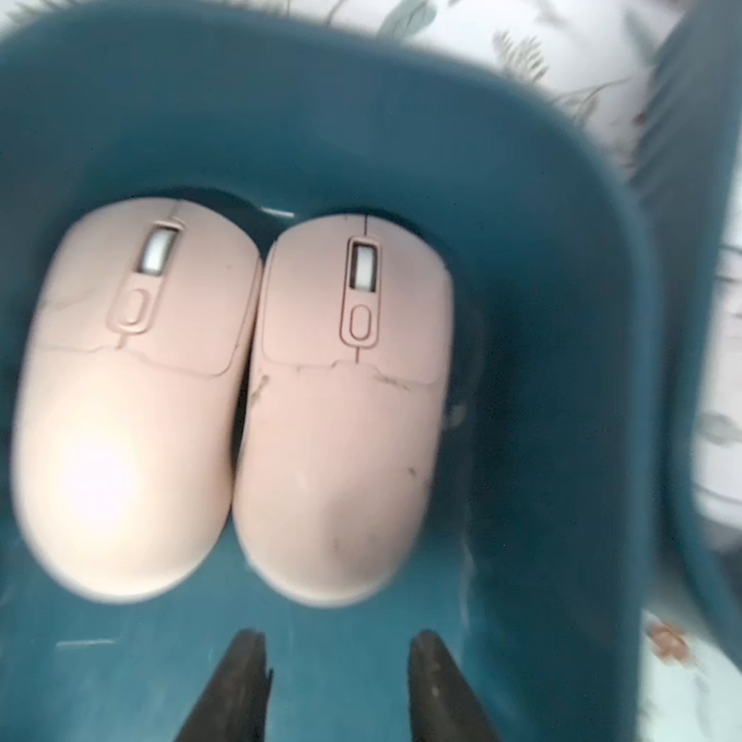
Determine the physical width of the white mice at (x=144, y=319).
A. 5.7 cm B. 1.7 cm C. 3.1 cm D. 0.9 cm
A

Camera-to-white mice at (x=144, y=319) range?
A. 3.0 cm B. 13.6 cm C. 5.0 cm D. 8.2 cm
B

